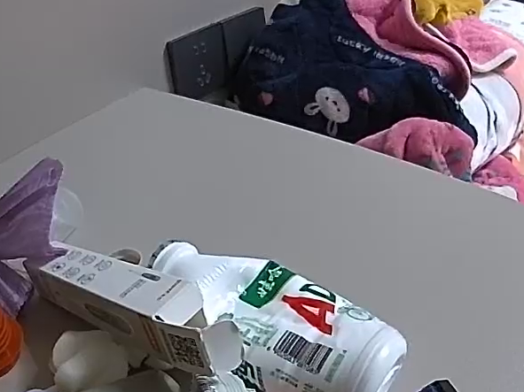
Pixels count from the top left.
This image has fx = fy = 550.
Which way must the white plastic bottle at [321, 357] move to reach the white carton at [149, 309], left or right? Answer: left
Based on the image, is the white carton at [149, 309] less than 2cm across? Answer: no
